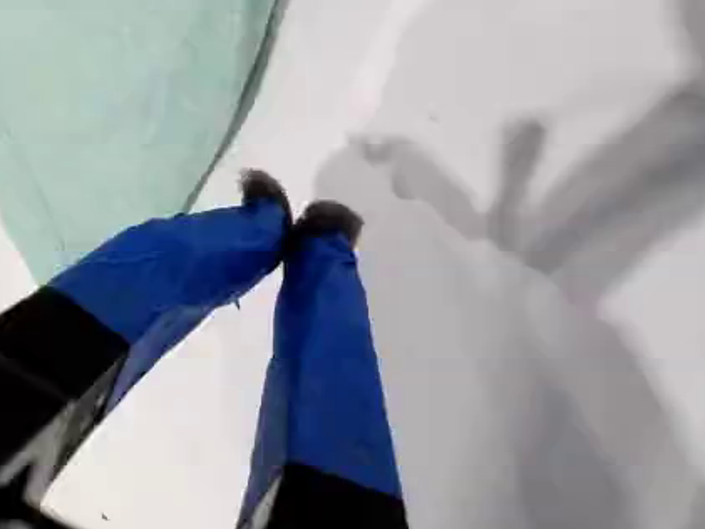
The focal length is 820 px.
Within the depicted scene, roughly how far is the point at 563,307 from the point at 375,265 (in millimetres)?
48

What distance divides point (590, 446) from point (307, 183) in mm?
94

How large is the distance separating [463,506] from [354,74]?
0.11 metres

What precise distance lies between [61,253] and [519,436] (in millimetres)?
186

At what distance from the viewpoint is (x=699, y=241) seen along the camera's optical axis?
15.6 cm

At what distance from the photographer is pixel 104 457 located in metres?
0.30

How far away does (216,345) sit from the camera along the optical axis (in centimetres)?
24.3

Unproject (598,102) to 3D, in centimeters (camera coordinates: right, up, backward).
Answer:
(4.7, 3.1, -16.4)

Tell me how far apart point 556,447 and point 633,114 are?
7.0 centimetres

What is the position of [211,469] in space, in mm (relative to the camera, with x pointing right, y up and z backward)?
(-44, -64, -252)

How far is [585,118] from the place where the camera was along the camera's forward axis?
0.17m

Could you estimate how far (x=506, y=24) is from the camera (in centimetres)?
17.4

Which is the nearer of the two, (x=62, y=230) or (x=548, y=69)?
(x=548, y=69)

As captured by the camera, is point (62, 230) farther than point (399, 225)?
Yes

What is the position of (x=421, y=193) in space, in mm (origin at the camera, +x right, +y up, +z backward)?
(16, 16, -192)

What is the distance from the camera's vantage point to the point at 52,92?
0.937ft

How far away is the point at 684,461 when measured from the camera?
16.3cm

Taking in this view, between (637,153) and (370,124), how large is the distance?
0.208ft

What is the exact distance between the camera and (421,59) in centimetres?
18.8

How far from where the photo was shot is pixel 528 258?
177 millimetres
